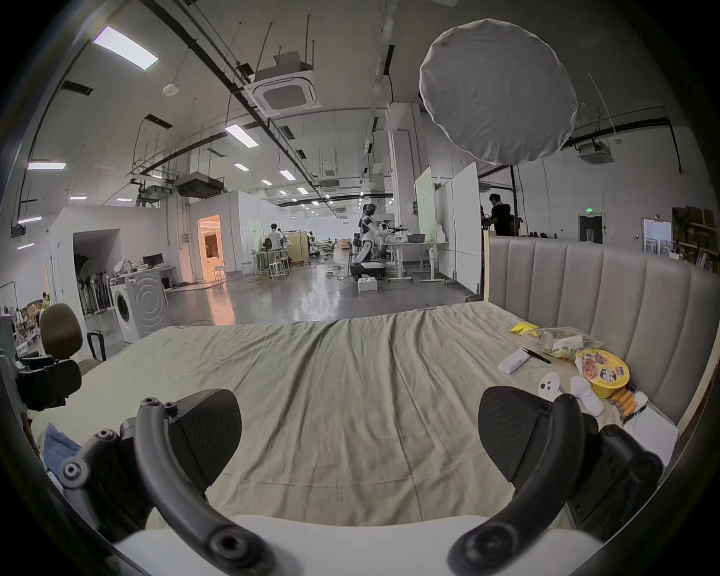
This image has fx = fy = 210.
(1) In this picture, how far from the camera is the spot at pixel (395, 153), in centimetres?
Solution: Roughly 531.4 cm from the viewpoint.
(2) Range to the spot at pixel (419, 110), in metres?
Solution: Around 4.937 m.
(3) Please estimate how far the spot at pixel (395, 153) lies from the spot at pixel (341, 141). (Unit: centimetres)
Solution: Somewhere around 222.1 cm.
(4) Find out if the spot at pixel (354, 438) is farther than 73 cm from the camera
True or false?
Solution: false
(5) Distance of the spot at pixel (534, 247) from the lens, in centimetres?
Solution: Around 64.6 cm.
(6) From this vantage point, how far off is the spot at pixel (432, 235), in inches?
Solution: It's about 146.2 in away.
